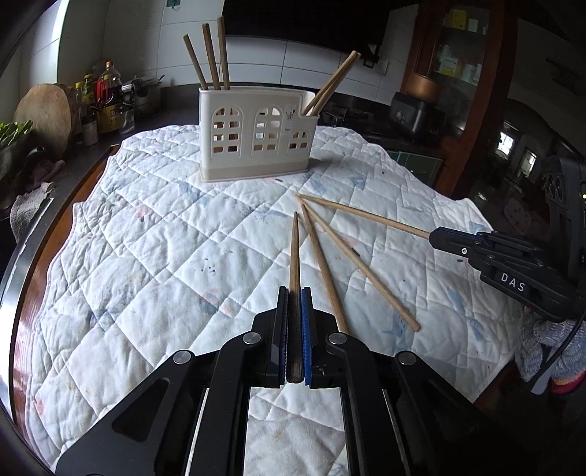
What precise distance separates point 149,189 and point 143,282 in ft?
0.587

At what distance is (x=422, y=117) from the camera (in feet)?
2.931

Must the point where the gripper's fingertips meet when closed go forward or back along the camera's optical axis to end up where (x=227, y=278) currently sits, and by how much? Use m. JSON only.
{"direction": "forward", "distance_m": 0.070}

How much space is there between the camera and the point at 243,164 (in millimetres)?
328

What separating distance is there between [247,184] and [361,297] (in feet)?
0.747

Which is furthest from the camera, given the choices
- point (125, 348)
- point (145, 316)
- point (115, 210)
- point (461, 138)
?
point (461, 138)

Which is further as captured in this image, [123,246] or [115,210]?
[115,210]

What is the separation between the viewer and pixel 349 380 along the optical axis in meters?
0.053

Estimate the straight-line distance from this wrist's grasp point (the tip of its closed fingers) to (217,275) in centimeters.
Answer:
10.2

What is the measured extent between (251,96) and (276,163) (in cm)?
12.1

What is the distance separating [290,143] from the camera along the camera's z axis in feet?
1.121

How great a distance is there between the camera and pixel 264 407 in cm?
12.3

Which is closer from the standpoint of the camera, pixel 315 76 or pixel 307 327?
pixel 307 327

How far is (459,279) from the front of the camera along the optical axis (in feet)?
0.806

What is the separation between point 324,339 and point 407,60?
1.718m

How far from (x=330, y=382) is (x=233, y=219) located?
0.231 metres

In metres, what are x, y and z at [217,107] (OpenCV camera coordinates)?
(-0.103, -0.171, 0.251)

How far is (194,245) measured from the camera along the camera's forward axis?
224 mm

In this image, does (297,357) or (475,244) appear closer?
(297,357)

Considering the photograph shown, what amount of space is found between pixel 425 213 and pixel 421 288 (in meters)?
0.191

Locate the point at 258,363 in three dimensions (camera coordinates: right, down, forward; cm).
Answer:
(-1.2, 4.1, 6.5)

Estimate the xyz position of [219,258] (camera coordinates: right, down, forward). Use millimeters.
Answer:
(-76, 22, 217)

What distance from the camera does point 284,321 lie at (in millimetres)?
84

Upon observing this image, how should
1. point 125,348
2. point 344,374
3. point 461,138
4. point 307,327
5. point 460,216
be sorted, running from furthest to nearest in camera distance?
point 461,138
point 460,216
point 125,348
point 307,327
point 344,374

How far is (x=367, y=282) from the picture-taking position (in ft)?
0.734

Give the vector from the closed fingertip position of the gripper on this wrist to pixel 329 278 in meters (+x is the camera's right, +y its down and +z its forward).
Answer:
(0.034, 0.006, 0.086)

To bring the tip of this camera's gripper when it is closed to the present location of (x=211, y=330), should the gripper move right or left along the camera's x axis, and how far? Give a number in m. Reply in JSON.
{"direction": "left", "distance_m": 0.066}
